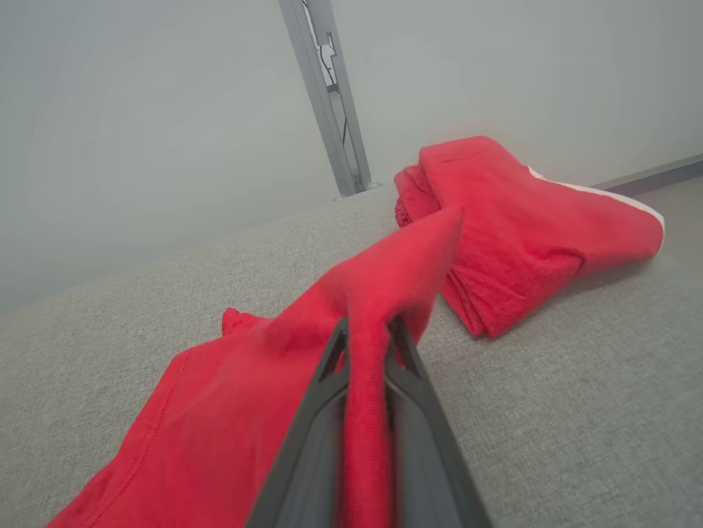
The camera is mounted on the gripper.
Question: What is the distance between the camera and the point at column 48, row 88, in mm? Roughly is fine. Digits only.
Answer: 569

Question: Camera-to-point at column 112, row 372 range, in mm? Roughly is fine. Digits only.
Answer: 276

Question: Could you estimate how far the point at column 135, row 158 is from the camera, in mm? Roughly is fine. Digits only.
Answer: 642

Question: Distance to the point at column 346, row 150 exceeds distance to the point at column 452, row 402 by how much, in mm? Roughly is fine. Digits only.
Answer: 515

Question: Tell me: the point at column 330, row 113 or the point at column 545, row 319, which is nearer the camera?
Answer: point at column 545, row 319

